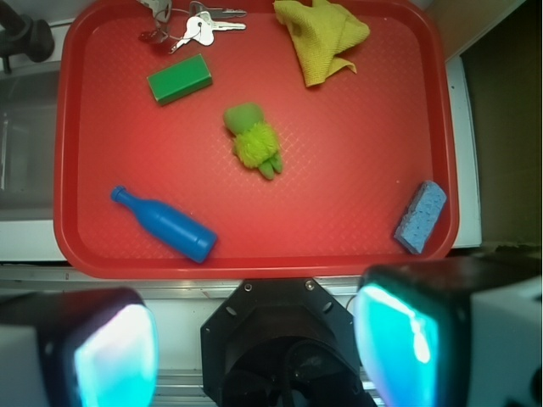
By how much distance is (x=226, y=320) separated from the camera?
0.257 meters

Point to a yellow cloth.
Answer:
[322, 36]

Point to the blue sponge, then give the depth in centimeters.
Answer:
[422,216], 27.0 centimeters

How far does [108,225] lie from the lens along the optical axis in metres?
0.281

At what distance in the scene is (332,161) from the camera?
0.950 feet

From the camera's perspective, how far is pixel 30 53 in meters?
0.286

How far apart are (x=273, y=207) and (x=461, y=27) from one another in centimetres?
26.5

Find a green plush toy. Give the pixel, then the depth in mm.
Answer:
(253, 140), 258 mm

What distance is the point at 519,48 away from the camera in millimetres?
227

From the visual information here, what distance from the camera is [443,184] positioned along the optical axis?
0.284 m

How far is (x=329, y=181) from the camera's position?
11.37 inches

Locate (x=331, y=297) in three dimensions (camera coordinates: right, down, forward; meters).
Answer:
(0.070, 0.086, 0.267)

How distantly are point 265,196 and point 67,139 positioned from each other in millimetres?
210

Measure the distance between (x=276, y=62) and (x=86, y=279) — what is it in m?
0.306

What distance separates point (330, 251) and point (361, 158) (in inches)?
4.00

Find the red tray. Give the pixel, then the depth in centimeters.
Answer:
(77, 170), 28.4 centimeters

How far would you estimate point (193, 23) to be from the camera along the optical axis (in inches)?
11.47

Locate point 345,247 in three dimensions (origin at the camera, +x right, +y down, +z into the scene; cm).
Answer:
(9.0, 4.1, 28.6)

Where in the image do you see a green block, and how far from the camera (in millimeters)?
[179, 78], 280 millimeters

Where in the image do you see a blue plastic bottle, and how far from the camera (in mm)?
(165,224), 259 mm
